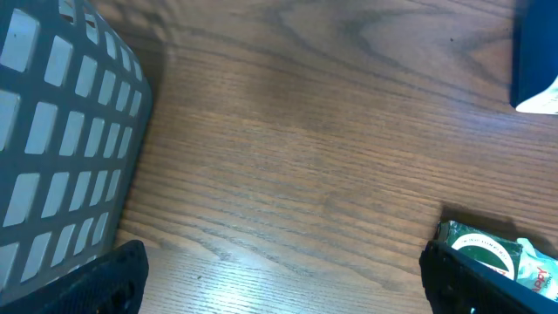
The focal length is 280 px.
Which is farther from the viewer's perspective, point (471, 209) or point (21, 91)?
point (471, 209)

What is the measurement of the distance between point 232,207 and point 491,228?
0.255 metres

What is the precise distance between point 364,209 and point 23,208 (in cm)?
25.4

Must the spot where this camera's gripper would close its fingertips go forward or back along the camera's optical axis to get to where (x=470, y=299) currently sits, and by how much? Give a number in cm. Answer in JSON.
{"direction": "back", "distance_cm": 2.8}

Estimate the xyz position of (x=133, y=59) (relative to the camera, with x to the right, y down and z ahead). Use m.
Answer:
(-0.120, -0.080, 0.229)

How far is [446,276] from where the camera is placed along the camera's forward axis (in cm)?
7.7

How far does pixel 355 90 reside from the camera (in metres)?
0.286

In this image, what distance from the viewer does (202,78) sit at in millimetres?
289

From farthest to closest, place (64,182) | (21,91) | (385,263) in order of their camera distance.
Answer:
(385,263), (64,182), (21,91)

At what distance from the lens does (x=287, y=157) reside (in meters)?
0.283

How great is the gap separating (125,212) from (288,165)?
0.170 metres

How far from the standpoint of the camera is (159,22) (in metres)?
0.294

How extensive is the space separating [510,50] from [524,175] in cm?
12.8

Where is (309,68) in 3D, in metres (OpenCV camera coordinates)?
(0.028, -0.091, 0.288)

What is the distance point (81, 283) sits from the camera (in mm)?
68

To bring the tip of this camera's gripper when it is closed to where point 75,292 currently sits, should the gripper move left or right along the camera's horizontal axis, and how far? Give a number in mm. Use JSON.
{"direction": "left", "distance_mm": 48}

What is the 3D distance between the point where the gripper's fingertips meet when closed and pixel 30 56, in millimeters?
140

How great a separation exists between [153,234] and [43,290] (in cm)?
23.5

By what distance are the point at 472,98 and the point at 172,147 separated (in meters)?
0.307

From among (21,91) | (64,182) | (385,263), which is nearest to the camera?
(21,91)

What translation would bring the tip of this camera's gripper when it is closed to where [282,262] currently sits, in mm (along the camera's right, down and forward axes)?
(2, 68, 182)

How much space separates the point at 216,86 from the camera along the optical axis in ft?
0.947

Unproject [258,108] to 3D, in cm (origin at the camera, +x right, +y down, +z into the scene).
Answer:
(-2.3, -5.0, 28.6)

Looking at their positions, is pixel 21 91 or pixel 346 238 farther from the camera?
pixel 346 238

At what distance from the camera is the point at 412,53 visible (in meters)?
0.287

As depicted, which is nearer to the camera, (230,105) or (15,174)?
(15,174)

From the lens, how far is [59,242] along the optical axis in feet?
0.578
